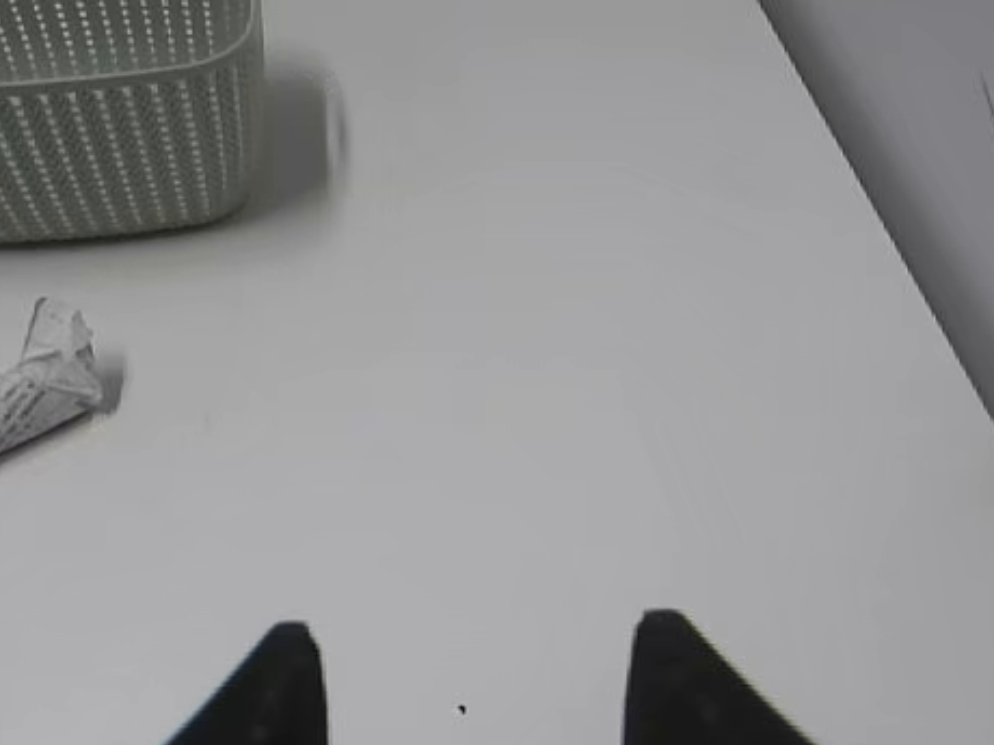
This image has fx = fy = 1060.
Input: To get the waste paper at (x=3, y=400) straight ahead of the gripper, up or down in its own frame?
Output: down
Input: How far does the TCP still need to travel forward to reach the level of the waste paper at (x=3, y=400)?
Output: 29 centimetres
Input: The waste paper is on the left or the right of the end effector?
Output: left
